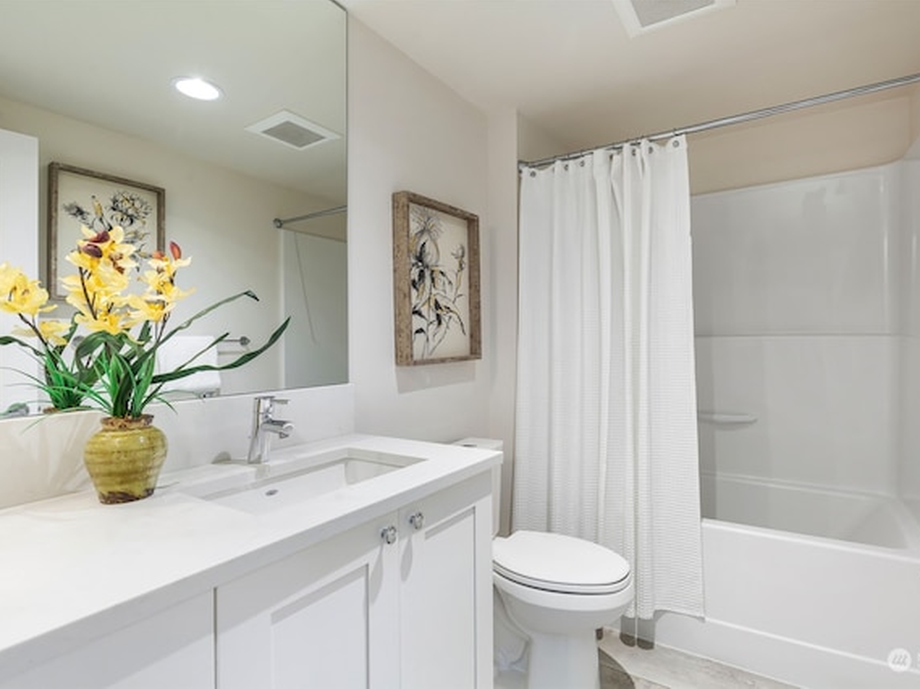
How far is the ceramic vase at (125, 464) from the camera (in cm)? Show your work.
Edges: (124, 418), (124, 503)
Actual size ~ 15.6 cm
Size in the image = 503 - 418 = 85 px
Focal length ~ 470 px
Distance from the camera = focal length * actual size / size in the image = 470 * 15.6 / 85 = 86.3 cm
